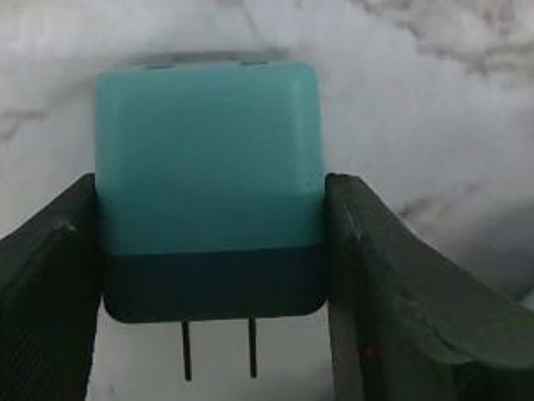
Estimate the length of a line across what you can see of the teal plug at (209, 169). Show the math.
Actual span ~ 4.5 cm
Opposite edges: (207, 62), (213, 318)
Span in the image = sqrt((213 - 207)**2 + (318 - 62)**2) = 256 px
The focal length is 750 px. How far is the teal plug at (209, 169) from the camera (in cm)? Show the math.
Distance = focal length * actual span / span in the image = 750 * 4.5 / 256 = 13.2 cm
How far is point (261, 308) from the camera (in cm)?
13.0
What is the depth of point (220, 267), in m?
0.130
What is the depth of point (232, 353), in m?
0.166
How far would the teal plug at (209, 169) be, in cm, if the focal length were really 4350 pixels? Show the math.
Distance = focal length * actual span / span in the image = 4350 * 4.5 / 256 = 76.5 cm
